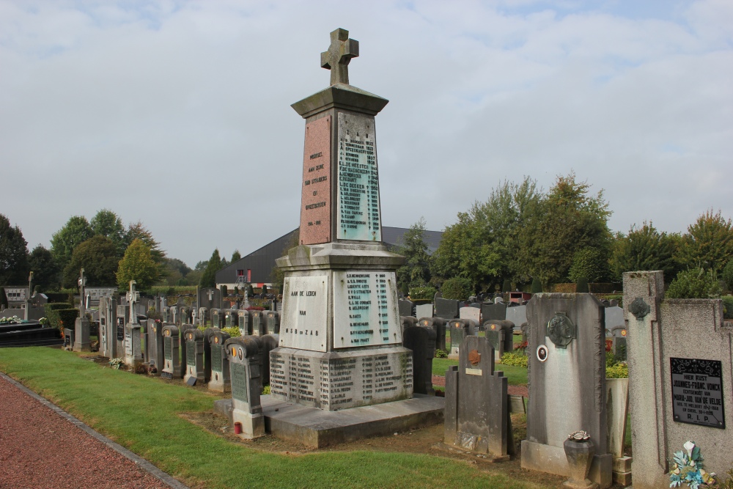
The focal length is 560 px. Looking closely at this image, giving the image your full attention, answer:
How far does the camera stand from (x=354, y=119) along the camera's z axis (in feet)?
29.1

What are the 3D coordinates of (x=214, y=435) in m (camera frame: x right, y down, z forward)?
(-2.11, 2.64, 7.78)

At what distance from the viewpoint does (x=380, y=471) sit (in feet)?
18.9

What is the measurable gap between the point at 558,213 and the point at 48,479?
137 ft

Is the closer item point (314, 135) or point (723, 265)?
point (314, 135)

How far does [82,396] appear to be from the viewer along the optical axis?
34.1 ft

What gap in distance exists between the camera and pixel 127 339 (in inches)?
599

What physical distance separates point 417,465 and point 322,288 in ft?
10.4

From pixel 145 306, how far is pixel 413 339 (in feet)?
80.0

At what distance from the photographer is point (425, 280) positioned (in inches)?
2002

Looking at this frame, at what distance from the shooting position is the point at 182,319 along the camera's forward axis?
24.8 meters

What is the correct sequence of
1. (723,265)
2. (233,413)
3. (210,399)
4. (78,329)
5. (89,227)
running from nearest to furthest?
(233,413) < (210,399) < (78,329) < (723,265) < (89,227)

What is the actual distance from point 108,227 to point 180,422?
7736cm

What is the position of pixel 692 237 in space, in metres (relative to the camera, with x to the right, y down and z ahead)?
(22.12, -0.45, 38.06)

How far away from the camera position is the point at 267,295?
50.0 m

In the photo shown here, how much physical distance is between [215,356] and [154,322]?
3.37m

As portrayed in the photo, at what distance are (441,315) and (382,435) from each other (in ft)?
61.1

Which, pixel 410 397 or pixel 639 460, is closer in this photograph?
pixel 639 460

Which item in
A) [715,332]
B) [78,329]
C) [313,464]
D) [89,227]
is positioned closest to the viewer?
[715,332]

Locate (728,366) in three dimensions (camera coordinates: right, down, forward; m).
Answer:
(3.09, 1.04, 4.78)

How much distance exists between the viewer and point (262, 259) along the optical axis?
67.6m

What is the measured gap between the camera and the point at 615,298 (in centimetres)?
2859

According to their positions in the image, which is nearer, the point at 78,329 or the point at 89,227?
the point at 78,329
